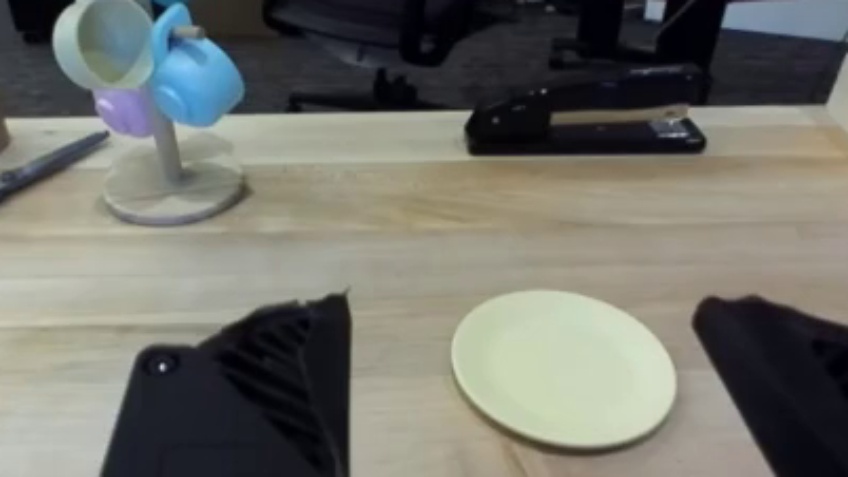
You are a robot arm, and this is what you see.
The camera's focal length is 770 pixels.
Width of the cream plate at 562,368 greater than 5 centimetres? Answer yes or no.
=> Yes
